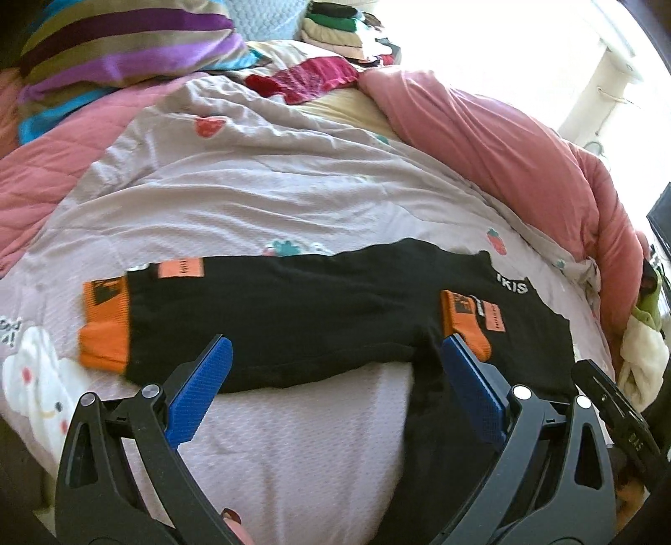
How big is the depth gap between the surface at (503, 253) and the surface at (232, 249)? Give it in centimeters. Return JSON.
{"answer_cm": 19}
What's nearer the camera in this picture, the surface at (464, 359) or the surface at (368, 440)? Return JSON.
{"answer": "surface at (464, 359)"}
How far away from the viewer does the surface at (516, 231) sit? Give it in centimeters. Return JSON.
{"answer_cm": 52}
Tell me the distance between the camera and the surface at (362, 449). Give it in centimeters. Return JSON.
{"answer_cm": 16}
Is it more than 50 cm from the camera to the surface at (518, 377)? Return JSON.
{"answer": false}
